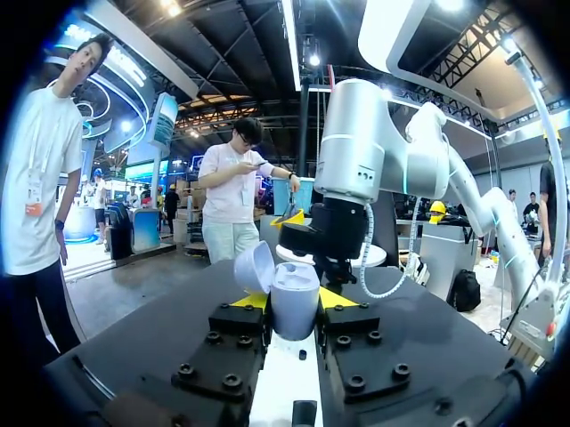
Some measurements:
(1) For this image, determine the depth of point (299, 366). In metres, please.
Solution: 0.184 metres
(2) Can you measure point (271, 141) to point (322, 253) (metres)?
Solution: 6.410 metres
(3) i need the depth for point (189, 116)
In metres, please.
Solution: 4.877 metres
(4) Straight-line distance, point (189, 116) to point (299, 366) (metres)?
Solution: 6.836 metres
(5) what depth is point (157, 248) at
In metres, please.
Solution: 2.681 metres
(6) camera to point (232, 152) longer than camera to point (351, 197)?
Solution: Yes
